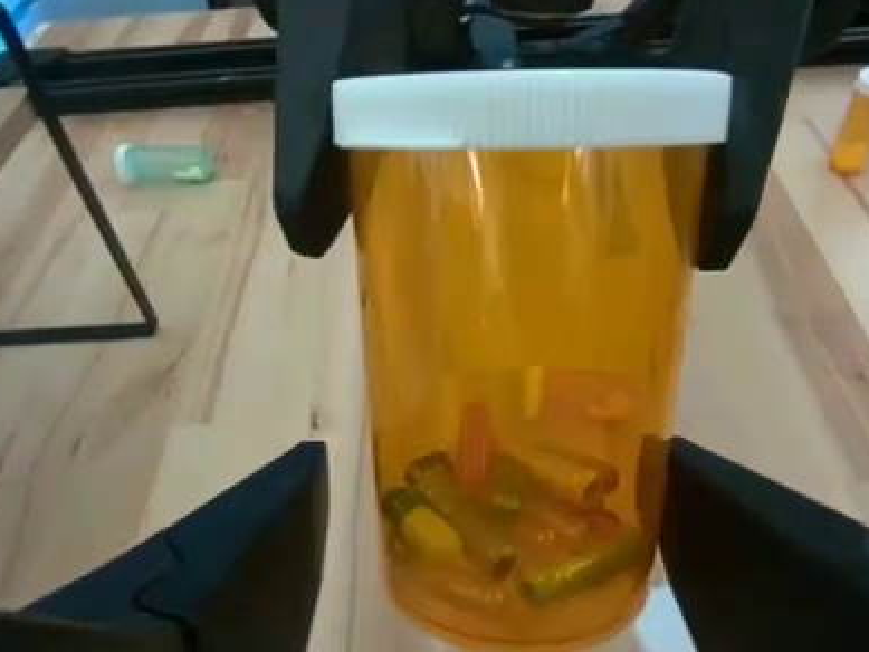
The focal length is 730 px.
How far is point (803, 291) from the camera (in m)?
0.398
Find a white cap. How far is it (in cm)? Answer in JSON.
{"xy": [510, 108], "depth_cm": 7.3}
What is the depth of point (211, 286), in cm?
43.5
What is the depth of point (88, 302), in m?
0.434
